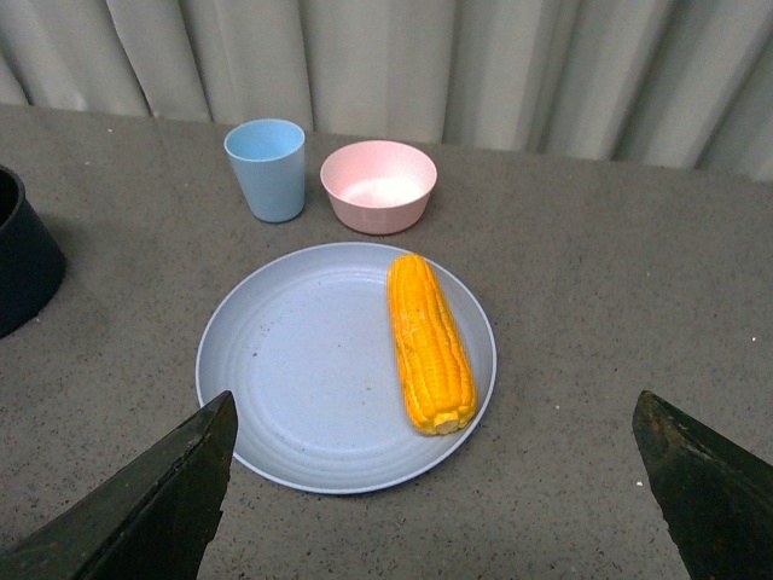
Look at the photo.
the corn at column 436, row 375_width:
48 mm
the corn at column 436, row 375 observed depth:
324 mm
